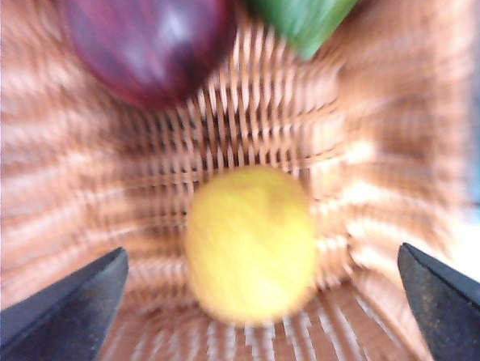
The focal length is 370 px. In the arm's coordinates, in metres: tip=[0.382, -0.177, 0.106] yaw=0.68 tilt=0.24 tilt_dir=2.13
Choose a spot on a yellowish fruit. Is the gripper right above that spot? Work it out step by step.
Yellowish fruit: at (251, 244)
Spot straight below the gripper: (266, 239)
Error right in the picture: about -0.005 m
Error up in the picture: about -0.001 m
Picture right, in the arm's axes = (cos(yaw), sin(yaw)) = (cos(0.68), sin(0.68)) = (0.778, 0.629)
Picture up, in the arm's axes = (-sin(yaw), cos(yaw)) = (-0.629, 0.778)
Move = error right * picture right + error up * picture up = -0.005 * (0.778, 0.629) + (-0.001) * (-0.629, 0.778) = (-0.003, -0.004) m
New position = tip + move = (0.382, -0.177) + (-0.003, -0.004) = (0.379, -0.181) m
Length of the move = sqrt((-0.003)^2 + (-0.004)^2) = 0.005 m
Lined up (within 0.02 m)? 0.005 < 0.02, so yes
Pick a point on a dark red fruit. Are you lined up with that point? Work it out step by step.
Dark red fruit: at (149, 33)
Spot straight below the gripper: (266, 239)
Error right in the picture: about -0.035 m
Error up in the picture: about 0.072 m
Picture right, in the arm's axes = (cos(yaw), sin(yaw)) = (cos(0.68), sin(0.68)) = (0.778, 0.629)
Picture up, in the arm's axes = (-sin(yaw), cos(yaw)) = (-0.629, 0.778)
Move = error right * picture right + error up * picture up = -0.035 * (0.778, 0.629) + 0.072 * (-0.629, 0.778) = (-0.073, 0.034) m
New position = tip + move = (0.382, -0.177) + (-0.073, 0.034) = (0.309, -0.143) m
Length of the move = sqrt((-0.073)^2 + 0.034^2) = 0.081 m
Lined up (within 0.02 m)? 0.081 >= 0.02, so no
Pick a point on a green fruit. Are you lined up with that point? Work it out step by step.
Green fruit: at (303, 0)
Spot straight below the gripper: (266, 239)
Error right in the picture: about 0.013 m
Error up in the picture: about 0.085 m
Picture right, in the arm's axes = (cos(yaw), sin(yaw)) = (cos(0.68), sin(0.68)) = (0.778, 0.629)
Picture up, in the arm's axes = (-sin(yaw), cos(yaw)) = (-0.629, 0.778)
Move = error right * picture right + error up * picture up = 0.013 * (0.778, 0.629) + 0.085 * (-0.629, 0.778) = (-0.043, 0.074) m
New position = tip + move = (0.382, -0.177) + (-0.043, 0.074) = (0.339, -0.103) m
Length of the move = sqrt((-0.043)^2 + 0.074^2) = 0.086 m
Lined up (within 0.02 m)? 0.086 >= 0.02, so no
